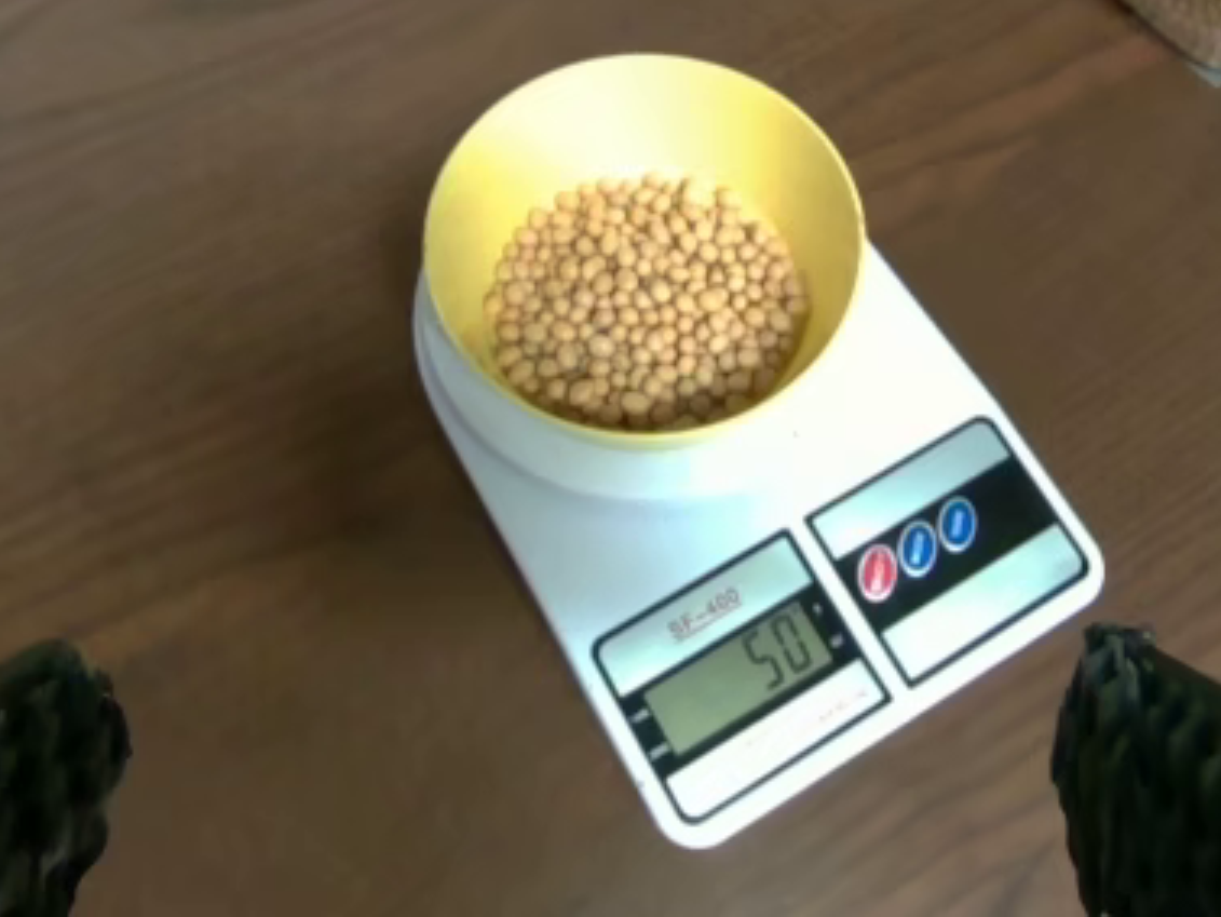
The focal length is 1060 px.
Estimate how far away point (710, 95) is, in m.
0.313
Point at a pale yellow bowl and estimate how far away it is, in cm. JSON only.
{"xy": [633, 111], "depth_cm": 32.2}
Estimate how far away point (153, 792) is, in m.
0.304
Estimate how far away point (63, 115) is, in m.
0.418
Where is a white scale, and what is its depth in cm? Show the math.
Pixel: (791, 575)
Edges: (530, 585), (951, 348)
Span in the image = √((951 − 530)² + (585 − 348)²) = 483 px
Real span ≈ 15.1 cm
Depth = focal length × real span / span in the image = 1060 × 15.1 / 483 = 33.1 cm
